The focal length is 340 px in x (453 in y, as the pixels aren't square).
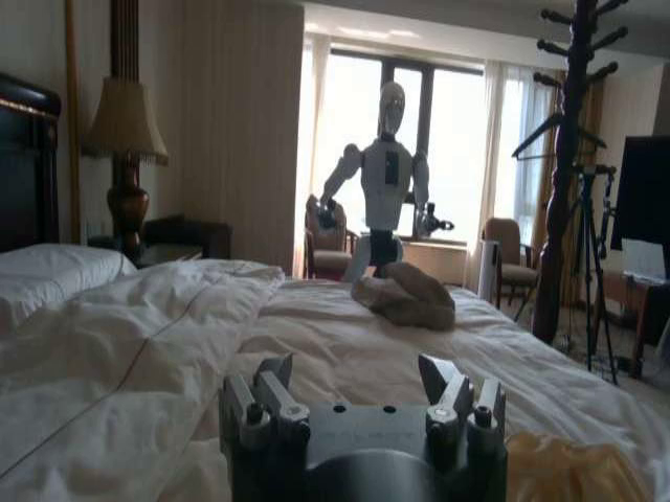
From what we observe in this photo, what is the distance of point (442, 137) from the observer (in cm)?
487.0

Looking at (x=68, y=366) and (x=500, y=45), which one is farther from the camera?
(x=500, y=45)

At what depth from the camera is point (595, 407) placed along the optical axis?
81.5 cm

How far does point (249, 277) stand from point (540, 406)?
1168 millimetres

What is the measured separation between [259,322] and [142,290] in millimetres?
364

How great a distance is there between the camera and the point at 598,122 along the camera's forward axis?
15.281ft

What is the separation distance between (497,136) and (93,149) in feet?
15.382

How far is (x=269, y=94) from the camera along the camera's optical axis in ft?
11.433

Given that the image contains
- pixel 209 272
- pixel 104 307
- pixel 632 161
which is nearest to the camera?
pixel 104 307

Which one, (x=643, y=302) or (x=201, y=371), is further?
(x=643, y=302)

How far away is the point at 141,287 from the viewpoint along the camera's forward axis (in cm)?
108.1

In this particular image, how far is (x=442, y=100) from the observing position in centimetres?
484.6

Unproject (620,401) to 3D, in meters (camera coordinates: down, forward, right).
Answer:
(0.278, 0.850, 0.711)

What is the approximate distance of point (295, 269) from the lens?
148.51 inches

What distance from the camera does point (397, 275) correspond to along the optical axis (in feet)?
5.068

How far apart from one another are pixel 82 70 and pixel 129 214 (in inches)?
25.10

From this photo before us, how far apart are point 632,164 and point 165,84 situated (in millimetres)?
4960

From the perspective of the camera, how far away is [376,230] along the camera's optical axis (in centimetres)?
201.4

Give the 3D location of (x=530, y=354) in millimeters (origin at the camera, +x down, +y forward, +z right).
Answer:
(235, 1060, 601)

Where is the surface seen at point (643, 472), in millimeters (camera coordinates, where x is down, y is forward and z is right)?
(303, 626, 564)

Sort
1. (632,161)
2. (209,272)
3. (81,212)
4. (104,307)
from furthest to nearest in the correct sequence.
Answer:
(632,161)
(81,212)
(209,272)
(104,307)

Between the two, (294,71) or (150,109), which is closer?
(150,109)

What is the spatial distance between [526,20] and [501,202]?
6.182ft
